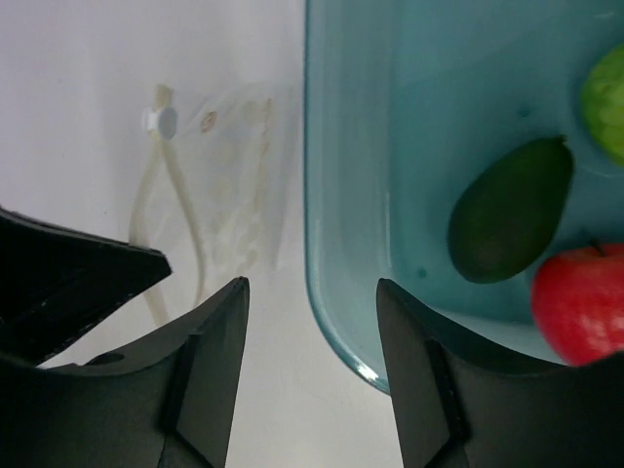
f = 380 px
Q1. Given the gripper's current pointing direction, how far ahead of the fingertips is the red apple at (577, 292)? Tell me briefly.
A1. Around 0.025 metres to go.

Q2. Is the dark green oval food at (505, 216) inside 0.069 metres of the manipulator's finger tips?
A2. no

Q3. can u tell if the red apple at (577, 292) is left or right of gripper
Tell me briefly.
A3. For the red apple at (577, 292), it's right.

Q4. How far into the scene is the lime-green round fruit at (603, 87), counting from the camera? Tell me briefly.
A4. I'd say 0.191 metres.

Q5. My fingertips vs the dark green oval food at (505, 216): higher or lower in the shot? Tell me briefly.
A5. The fingertips are lower in the shot.

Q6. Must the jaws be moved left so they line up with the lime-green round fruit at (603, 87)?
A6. no

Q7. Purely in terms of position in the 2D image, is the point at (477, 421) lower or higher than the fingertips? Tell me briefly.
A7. In the 2D image, the point at (477, 421) appears lower than the fingertips.

